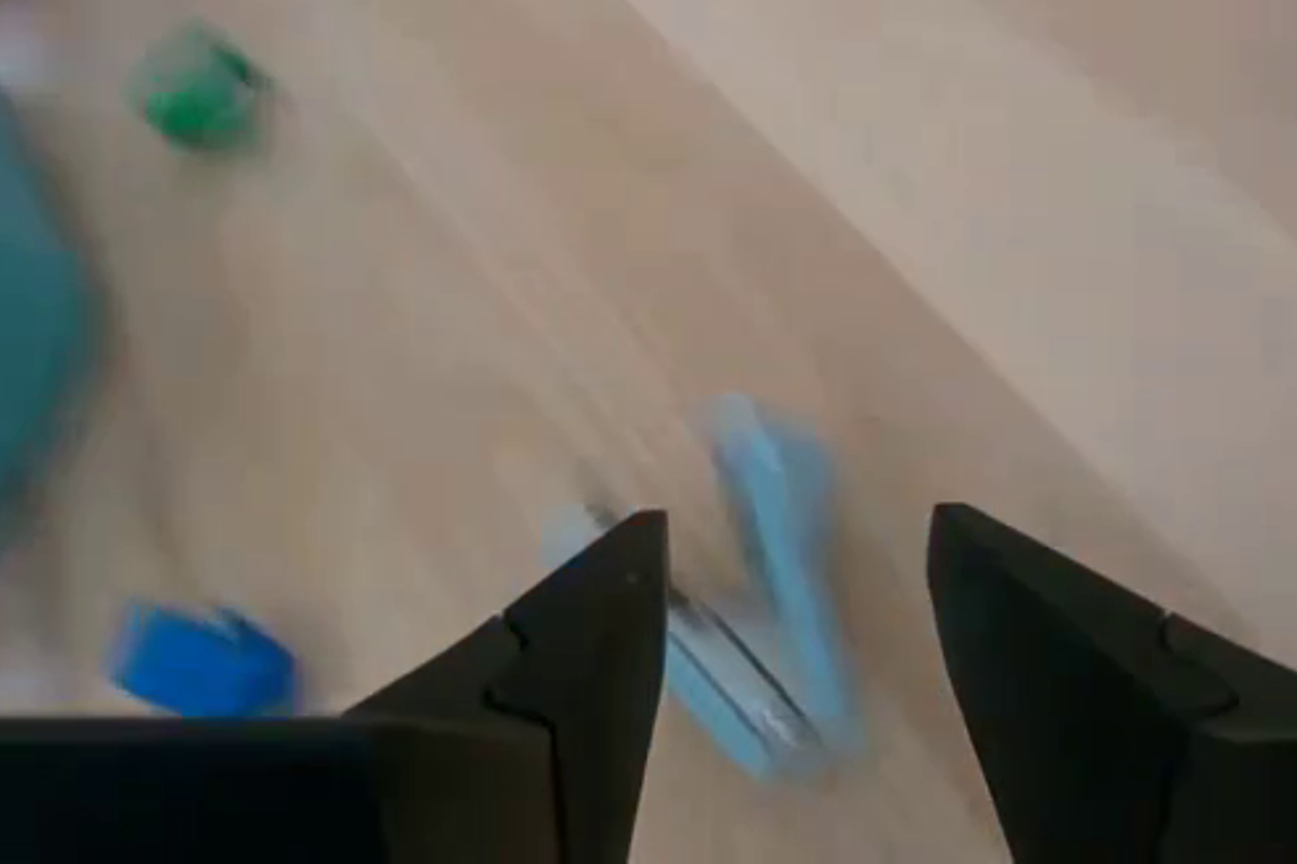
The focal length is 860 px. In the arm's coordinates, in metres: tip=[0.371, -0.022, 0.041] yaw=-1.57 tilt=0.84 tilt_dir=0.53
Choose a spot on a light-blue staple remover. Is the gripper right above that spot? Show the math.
Light-blue staple remover: at (804, 577)
Spot straight below the gripper: (906, 579)
Offset right in the image ≈ -0.017 m
Offset up in the image ≈ 0.001 m
Image right, in the arm's axes = (cos(yaw), sin(yaw)) = (cos(-1.57), sin(-1.57)) = (0.001, -1.000)
Image up, in the arm's axes = (-sin(yaw), cos(yaw)) = (1.000, 0.001)
Move = offset right · image right + offset up · image up = -0.017 · (0.001, -1.000) + 0.001 · (1.000, 0.001) = (0.001, 0.017) m
Target = tip + move = (0.371, -0.022) + (0.001, 0.017) = (0.372, -0.005) m
Length of the move = √(0.001² + 0.017²) = 0.017 m
Lined up (within 0.02 m)? 0.017 < 0.02, so yes
